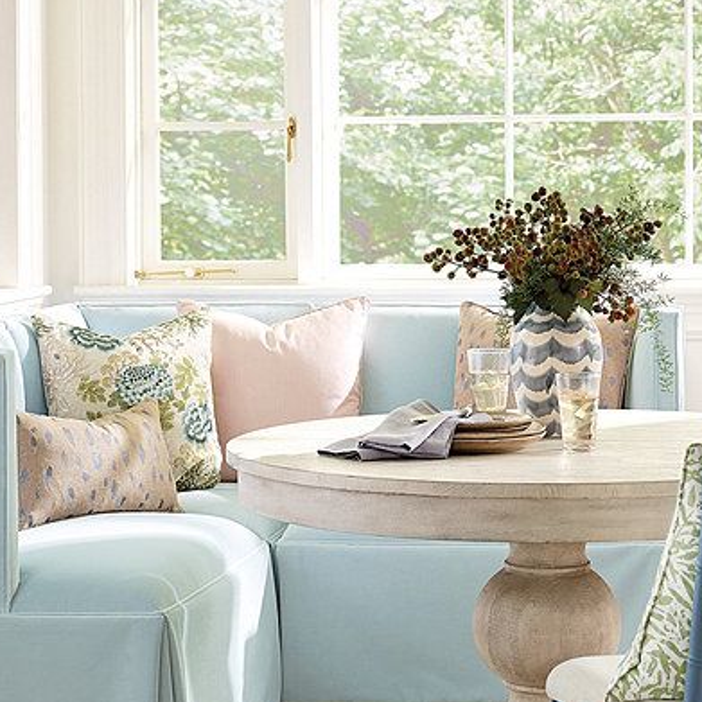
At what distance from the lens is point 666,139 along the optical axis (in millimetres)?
5470

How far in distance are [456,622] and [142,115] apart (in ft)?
6.33

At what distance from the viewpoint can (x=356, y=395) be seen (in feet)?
16.4

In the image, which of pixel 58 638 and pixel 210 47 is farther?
pixel 210 47

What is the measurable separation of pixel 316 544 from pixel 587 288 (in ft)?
4.01

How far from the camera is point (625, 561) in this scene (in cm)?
443

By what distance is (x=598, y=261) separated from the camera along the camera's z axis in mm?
3544

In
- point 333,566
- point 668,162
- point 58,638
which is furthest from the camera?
point 668,162

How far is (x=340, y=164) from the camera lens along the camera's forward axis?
18.4 ft

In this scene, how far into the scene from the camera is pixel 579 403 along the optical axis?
341cm

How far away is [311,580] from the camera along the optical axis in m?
4.51

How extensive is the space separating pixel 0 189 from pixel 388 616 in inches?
64.3

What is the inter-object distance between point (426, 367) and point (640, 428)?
1.35 m

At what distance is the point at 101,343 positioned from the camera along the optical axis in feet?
15.5

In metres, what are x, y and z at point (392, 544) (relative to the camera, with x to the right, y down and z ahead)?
(0.09, 0.44, 4.46)

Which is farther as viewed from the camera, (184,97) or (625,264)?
(184,97)

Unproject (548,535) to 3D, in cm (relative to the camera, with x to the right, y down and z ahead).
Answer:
(31, 29, 301)

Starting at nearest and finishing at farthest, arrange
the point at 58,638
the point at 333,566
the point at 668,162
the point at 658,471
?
the point at 658,471 < the point at 58,638 < the point at 333,566 < the point at 668,162

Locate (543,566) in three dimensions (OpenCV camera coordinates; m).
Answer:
(0.35, 0.39, 3.51)

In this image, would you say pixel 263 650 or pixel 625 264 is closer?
pixel 625 264

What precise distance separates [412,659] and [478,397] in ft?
3.50

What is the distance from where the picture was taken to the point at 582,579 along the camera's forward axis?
3.52 m

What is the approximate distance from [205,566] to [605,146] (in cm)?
210
